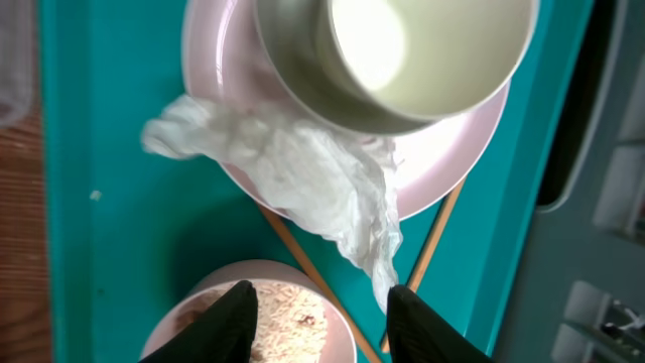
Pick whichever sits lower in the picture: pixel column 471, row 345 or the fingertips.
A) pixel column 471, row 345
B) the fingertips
A)
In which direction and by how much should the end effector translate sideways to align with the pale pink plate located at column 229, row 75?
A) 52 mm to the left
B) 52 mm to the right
A)
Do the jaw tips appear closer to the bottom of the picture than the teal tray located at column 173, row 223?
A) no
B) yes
B)
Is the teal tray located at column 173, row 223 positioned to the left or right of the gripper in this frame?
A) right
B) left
B)
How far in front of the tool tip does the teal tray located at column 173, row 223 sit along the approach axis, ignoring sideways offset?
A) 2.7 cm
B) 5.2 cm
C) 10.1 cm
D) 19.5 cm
C)
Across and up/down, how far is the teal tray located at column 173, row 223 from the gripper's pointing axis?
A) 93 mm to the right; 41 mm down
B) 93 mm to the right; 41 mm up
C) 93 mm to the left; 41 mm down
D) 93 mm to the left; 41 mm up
C)
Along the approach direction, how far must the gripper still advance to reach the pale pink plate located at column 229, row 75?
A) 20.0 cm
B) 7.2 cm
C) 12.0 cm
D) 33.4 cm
C)
